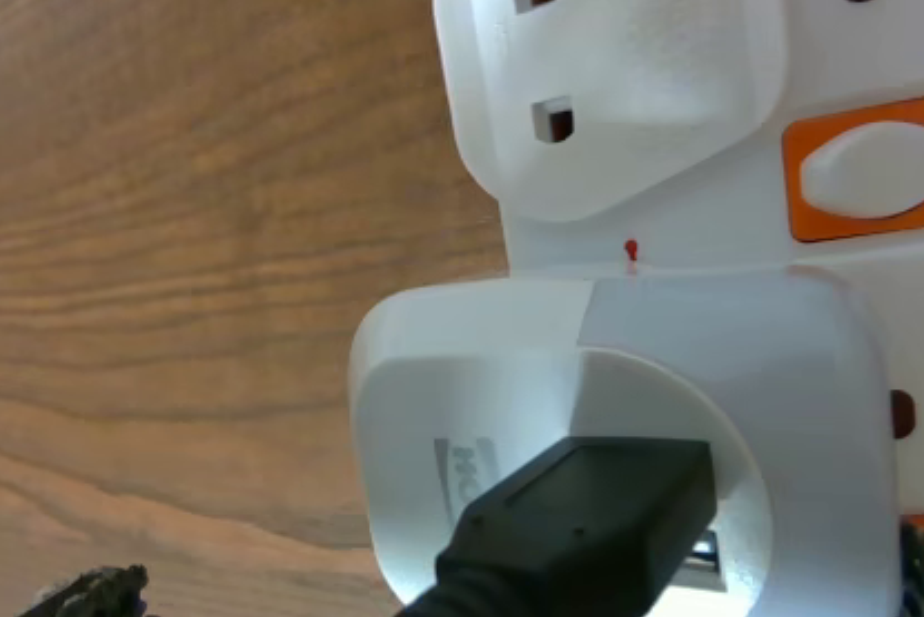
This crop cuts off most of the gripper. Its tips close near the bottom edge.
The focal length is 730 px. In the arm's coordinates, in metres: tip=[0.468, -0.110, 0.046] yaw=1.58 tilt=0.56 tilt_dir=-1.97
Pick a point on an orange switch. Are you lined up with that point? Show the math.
Orange switch: pixel (860, 163)
Where the gripper would land: (612, 466)
Offset right in the image ≈ 0.039 m
Offset up in the image ≈ 0.057 m
Image right, in the arm's axes = (cos(yaw), sin(yaw)) = (cos(1.58), sin(1.58)) = (-0.009, 1.000)
Image up, in the arm's axes = (-sin(yaw), cos(yaw)) = (-1.000, -0.009)
Move = offset right · image right + offset up · image up = 0.039 · (-0.009, 1.000) + 0.057 · (-1.000, -0.009) = (-0.057, 0.038) m
Target = tip + move = (0.468, -0.110) + (-0.057, 0.038) = (0.411, -0.072) m
Distance to move = √((-0.057)² + 0.038²) = 0.069 m
Lined up (within 0.02 m)? 0.069 ≥ 0.02, so no
